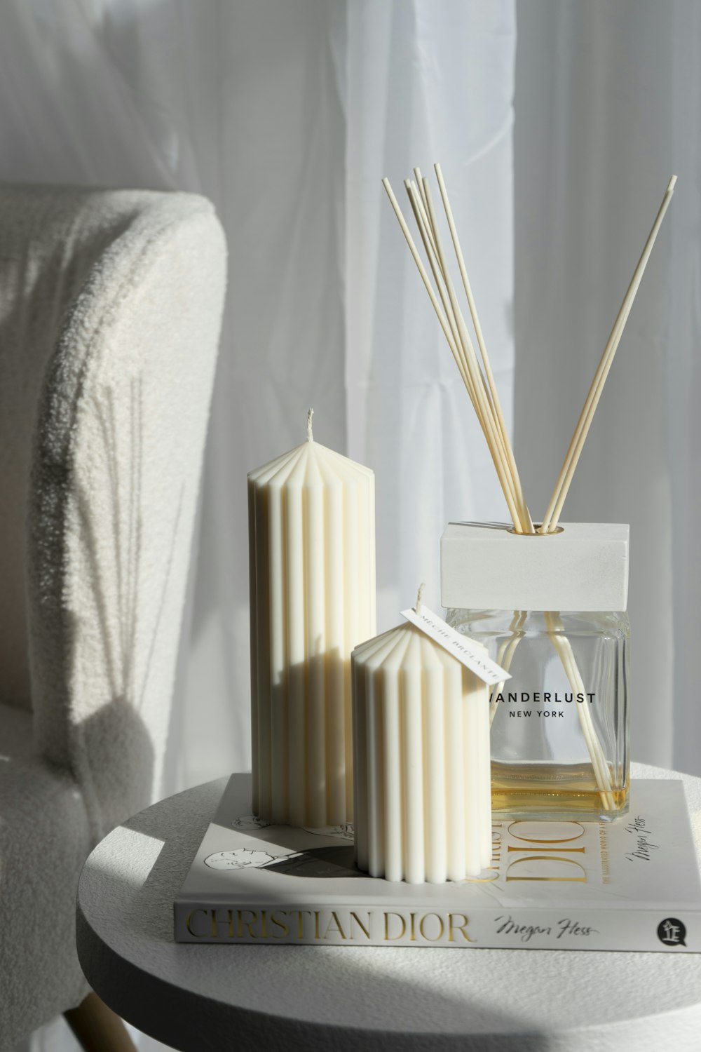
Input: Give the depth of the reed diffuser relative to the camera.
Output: The reed diffuser is at a depth of 768 mm.
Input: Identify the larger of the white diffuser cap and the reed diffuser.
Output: Of the two objects, the white diffuser cap and the reed diffuser, the larger is the reed diffuser.
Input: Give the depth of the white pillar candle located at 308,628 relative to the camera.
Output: The distance between the lens and the white pillar candle located at 308,628 is 771 mm.
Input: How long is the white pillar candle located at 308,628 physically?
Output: The physical length of the white pillar candle located at 308,628 comes to roughly 184 mm.
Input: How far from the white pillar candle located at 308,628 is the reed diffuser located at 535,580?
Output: The actual distance between the reed diffuser located at 535,580 and the white pillar candle located at 308,628 is close to 105 mm.
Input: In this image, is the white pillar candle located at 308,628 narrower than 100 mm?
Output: Yes
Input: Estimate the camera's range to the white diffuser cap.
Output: Along the camera's viewing axis, the white diffuser cap is 767 mm out.
